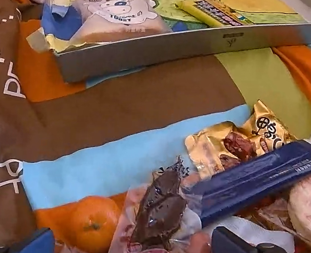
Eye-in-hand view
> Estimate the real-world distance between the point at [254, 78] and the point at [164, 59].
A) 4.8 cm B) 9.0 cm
B
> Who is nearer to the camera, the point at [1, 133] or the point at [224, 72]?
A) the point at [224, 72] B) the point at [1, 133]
B
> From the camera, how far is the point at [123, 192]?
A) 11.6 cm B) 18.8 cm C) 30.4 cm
B
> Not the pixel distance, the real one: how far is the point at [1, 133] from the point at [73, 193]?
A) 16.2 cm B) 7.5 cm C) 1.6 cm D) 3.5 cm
B
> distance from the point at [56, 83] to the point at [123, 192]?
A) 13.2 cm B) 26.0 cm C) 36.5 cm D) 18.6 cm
A
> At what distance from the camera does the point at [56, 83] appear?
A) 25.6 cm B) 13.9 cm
A
